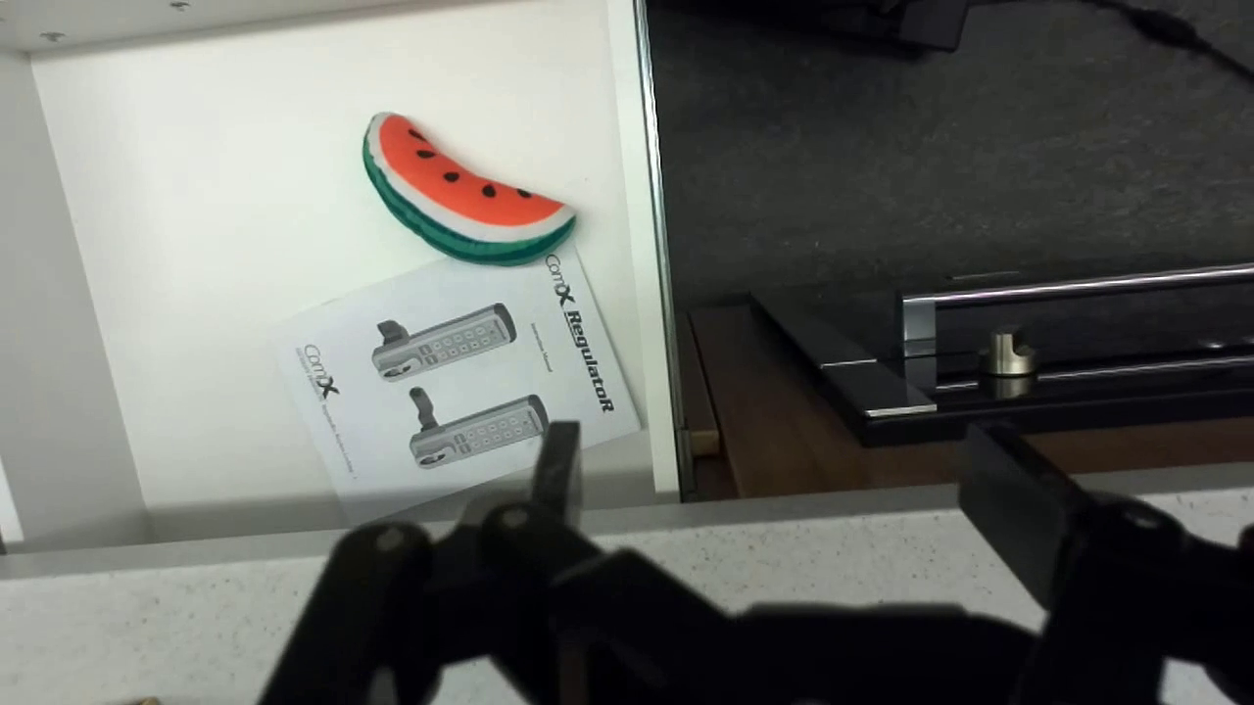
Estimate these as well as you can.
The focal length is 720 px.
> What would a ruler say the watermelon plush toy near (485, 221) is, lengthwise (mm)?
126 millimeters.
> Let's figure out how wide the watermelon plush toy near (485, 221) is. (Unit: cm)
5 centimeters.
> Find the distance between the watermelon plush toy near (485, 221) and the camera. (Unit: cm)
42 centimeters.
